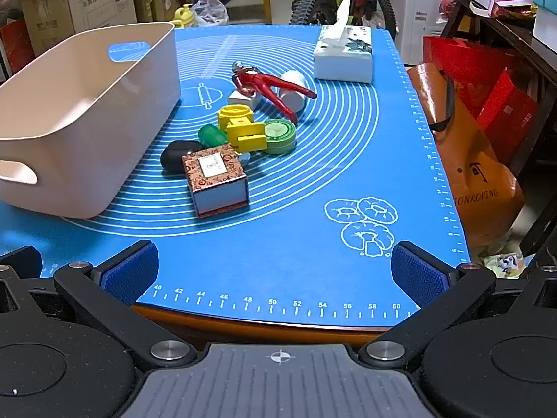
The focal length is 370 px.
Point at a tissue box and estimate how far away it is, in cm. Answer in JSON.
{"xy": [346, 60], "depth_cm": 54.0}
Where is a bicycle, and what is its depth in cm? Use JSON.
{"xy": [316, 7], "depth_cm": 93.4}
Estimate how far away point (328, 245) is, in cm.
31.9
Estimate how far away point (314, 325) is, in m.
0.259
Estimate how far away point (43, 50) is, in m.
1.092
